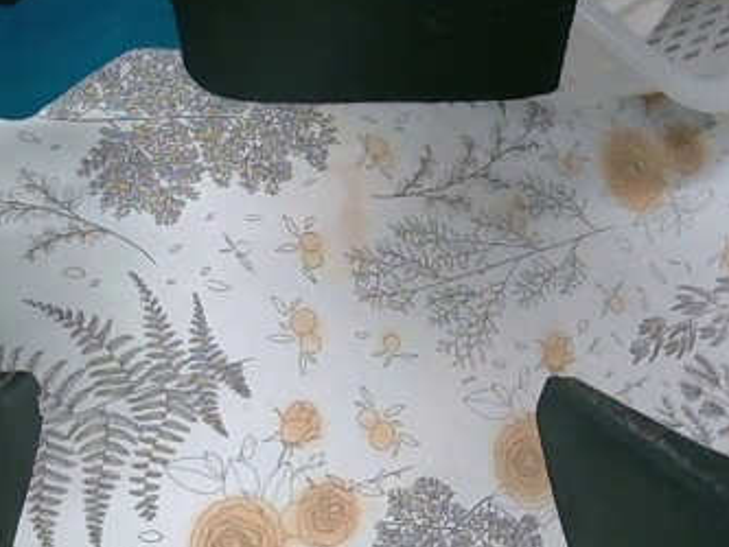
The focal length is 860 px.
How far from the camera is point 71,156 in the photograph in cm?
34.9

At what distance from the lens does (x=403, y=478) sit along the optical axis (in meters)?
0.380

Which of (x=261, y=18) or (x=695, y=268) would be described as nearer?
(x=261, y=18)

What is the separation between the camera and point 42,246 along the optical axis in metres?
0.336

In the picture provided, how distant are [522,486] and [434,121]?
18.1 centimetres

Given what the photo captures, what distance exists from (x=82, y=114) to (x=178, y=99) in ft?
0.141

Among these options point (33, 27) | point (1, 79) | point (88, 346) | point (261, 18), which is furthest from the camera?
point (88, 346)

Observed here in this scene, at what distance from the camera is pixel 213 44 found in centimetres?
14.4

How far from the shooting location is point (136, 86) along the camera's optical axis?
0.368 m

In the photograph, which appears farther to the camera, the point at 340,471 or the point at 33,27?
the point at 340,471

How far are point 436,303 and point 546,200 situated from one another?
8.8 cm

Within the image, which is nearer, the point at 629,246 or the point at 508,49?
the point at 508,49

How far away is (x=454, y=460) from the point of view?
39.3cm

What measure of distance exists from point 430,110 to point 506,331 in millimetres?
115

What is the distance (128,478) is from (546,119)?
280mm

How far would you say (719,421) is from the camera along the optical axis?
46.5cm

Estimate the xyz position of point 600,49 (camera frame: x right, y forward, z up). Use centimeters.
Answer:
(9.6, 36.2, 9.2)

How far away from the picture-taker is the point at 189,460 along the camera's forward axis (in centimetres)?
34.2

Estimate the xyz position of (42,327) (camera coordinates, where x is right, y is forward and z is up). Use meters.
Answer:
(-0.127, 0.329, -0.021)

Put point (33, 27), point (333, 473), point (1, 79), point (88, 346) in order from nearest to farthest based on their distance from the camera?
point (33, 27)
point (1, 79)
point (88, 346)
point (333, 473)

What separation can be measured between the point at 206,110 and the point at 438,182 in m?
0.118

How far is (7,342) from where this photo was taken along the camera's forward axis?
1.057 feet

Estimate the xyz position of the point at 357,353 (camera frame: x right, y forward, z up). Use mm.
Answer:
(-3, 384, -36)
